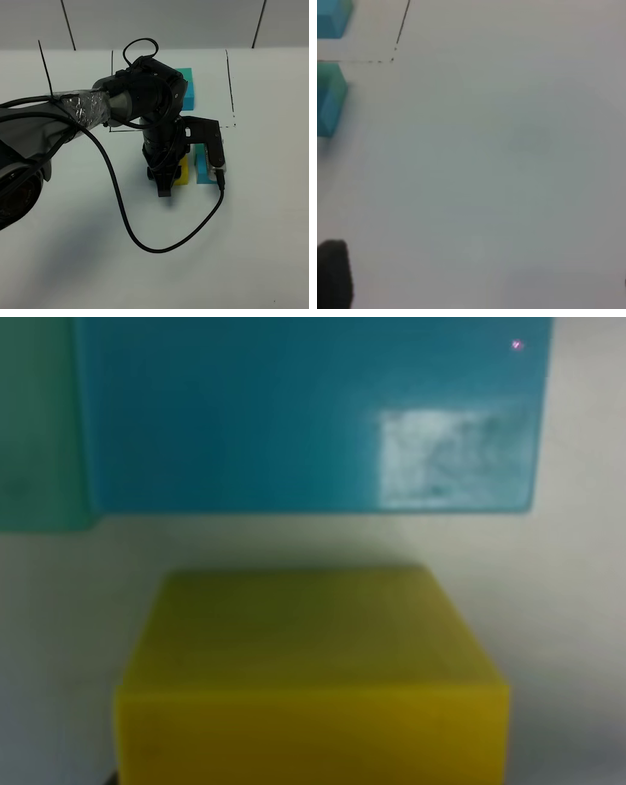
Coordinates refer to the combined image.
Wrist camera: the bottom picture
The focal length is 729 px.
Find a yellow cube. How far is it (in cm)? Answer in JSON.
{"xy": [307, 715], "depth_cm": 7.5}
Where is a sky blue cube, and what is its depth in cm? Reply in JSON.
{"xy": [307, 401], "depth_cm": 6.2}
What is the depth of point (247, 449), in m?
0.063
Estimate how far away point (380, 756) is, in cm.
7.7
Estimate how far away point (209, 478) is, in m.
0.063
